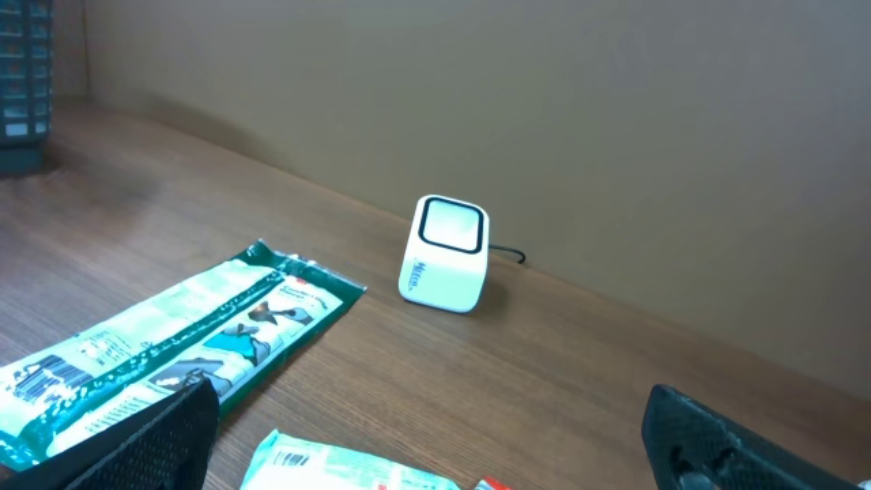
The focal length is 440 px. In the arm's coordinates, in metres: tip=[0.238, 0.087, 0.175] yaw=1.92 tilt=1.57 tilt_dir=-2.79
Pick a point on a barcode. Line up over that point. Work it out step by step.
Barcode: at (49, 373)
Going straight down, the gripper lands: below the picture
Offset right in the picture ~ -0.203 m
Offset up in the picture ~ 0.140 m
Picture right, in the arm's axes = (cos(yaw), sin(yaw)) = (cos(1.92), sin(1.92)) = (-0.342, 0.940)
Picture up, in the arm's axes = (-sin(yaw), cos(yaw)) = (-0.940, -0.342)
Move = offset right * picture right + offset up * picture up = -0.203 * (-0.342, 0.940) + 0.140 * (-0.940, -0.342) = (-0.062, -0.239) m
New position = tip + move = (0.238, 0.087) + (-0.062, -0.239) = (0.176, -0.152) m
Length of the move = sqrt((-0.062)**2 + (-0.239)**2) = 0.247 m
Lined up before moving (within 0.02 m)? 0.247 >= 0.02, so no
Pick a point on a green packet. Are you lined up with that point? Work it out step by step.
Green packet: at (219, 328)
Going straight down, the gripper lands: below the picture
Offset right in the picture ~ -0.133 m
Offset up in the picture ~ 0.217 m
Picture right, in the arm's axes = (cos(yaw), sin(yaw)) = (cos(1.92), sin(1.92)) = (-0.342, 0.940)
Picture up, in the arm's axes = (-sin(yaw), cos(yaw)) = (-0.940, -0.342)
Move = offset right * picture right + offset up * picture up = -0.133 * (-0.342, 0.940) + 0.217 * (-0.940, -0.342) = (-0.158, -0.199) m
New position = tip + move = (0.238, 0.087) + (-0.158, -0.199) = (0.080, -0.112) m
Length of the move = sqrt((-0.158)**2 + (-0.199)**2) = 0.254 m
Lined up (within 0.02 m)? 0.254 >= 0.02, so no
